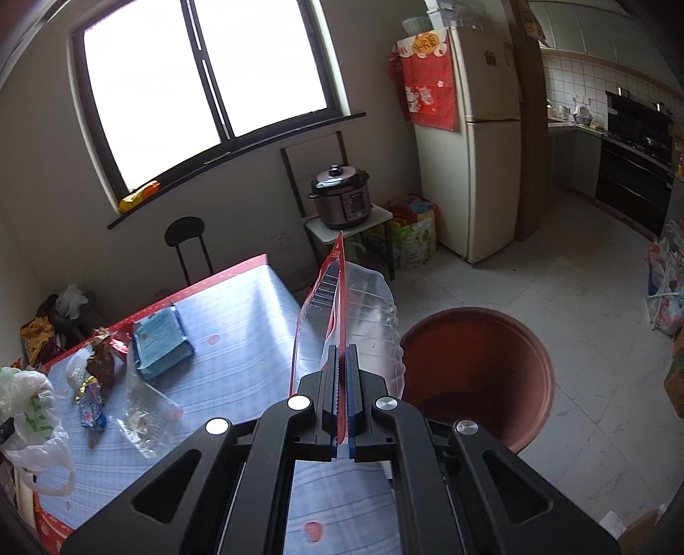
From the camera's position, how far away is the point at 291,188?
1.38 meters

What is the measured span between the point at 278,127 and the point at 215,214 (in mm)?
606

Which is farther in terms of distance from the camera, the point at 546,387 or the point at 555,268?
the point at 555,268

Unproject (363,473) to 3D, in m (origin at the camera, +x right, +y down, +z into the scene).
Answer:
(0.023, 0.194, 0.217)

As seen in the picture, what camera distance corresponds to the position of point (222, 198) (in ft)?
4.04

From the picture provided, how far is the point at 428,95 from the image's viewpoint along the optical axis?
1044 mm

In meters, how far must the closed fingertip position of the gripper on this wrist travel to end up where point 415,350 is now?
0.30

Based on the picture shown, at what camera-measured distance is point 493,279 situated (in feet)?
4.37

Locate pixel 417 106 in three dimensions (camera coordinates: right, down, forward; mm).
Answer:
(422, -973, 1160)

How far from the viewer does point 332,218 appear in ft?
3.96

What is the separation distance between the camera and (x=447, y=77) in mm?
868

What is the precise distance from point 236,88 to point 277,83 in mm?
238

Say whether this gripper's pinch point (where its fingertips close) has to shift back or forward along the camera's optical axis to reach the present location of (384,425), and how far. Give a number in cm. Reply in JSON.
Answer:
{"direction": "back", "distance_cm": 5.8}

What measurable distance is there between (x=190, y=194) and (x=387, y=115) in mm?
1204

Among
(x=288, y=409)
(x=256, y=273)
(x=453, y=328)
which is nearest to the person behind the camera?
(x=288, y=409)

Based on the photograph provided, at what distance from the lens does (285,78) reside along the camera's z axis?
1.15 m

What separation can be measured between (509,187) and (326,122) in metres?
1.10

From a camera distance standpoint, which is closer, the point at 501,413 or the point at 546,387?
the point at 546,387

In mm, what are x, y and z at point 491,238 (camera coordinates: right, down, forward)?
(905, -277, 1379)

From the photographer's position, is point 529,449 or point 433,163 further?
point 433,163

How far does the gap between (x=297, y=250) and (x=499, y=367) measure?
54.10 inches

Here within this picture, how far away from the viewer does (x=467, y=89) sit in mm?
824

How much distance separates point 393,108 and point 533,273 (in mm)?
1310

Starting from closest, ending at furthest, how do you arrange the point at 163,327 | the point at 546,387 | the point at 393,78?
the point at 546,387 → the point at 163,327 → the point at 393,78

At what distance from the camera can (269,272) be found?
0.56 m

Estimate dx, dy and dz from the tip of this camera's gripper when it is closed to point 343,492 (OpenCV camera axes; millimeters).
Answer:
(2, 159, 61)

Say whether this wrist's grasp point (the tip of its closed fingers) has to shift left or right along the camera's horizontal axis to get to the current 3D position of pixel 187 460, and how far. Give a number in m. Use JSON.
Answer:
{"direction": "left", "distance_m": 0.042}
